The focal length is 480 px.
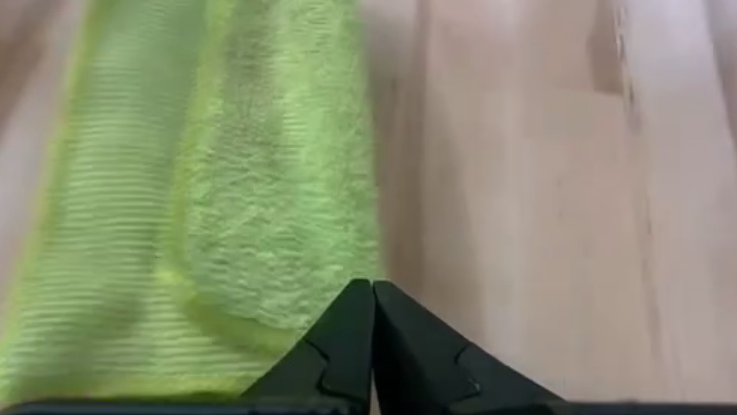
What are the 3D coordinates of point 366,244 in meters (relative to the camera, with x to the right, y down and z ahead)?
(-0.001, 0.009, 0.123)

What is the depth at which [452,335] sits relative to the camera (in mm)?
77

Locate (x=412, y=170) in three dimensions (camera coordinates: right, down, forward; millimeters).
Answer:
(15, -13, 169)

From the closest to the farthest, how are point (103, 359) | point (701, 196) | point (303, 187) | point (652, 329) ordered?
point (103, 359)
point (303, 187)
point (652, 329)
point (701, 196)

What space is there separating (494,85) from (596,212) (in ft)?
0.197

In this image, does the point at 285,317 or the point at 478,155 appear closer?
the point at 285,317

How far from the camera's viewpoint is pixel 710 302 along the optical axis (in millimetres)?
169

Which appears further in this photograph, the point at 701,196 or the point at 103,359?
the point at 701,196

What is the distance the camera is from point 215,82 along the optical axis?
0.455 feet

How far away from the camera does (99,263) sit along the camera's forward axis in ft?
0.374

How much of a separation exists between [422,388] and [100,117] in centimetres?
11.8

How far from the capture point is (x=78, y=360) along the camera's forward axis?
0.105m

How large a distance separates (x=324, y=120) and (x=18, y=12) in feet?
0.422

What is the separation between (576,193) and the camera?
177mm

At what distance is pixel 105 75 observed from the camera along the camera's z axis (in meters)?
0.138

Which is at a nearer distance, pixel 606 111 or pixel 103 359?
pixel 103 359

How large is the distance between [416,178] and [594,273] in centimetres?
6.7

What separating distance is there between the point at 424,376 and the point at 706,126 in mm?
194

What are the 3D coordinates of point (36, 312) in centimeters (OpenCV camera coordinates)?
(-7.8, 2.5, 10.7)

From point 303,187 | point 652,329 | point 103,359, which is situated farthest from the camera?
point 652,329

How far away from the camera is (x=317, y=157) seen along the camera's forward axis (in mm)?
131

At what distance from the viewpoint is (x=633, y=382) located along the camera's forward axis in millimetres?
153

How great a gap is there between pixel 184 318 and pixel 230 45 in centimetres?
8.3
